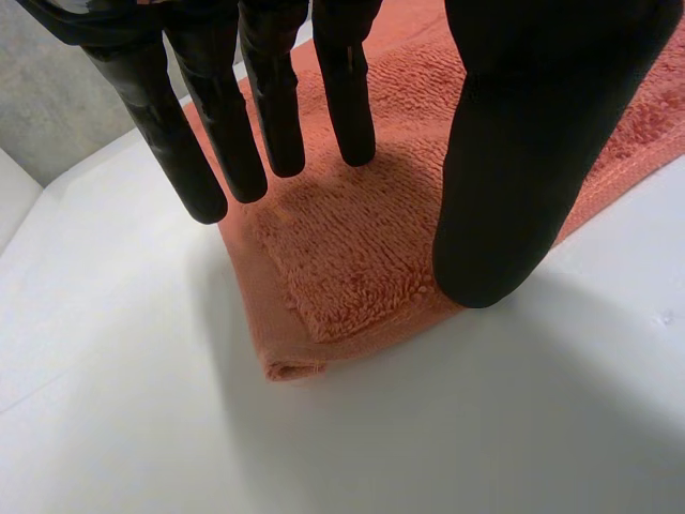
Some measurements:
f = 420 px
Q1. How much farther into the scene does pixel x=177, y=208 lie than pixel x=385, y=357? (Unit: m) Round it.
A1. Pixel x=177, y=208 is 0.15 metres farther back.

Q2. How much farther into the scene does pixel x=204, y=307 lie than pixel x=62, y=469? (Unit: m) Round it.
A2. Pixel x=204, y=307 is 0.03 metres farther back.

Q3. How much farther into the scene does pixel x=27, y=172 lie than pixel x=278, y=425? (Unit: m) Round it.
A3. Pixel x=27, y=172 is 0.47 metres farther back.

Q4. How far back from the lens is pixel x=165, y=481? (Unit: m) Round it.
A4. About 0.11 metres from the camera.

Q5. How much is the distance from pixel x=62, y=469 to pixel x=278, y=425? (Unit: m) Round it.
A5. roughly 0.08 metres

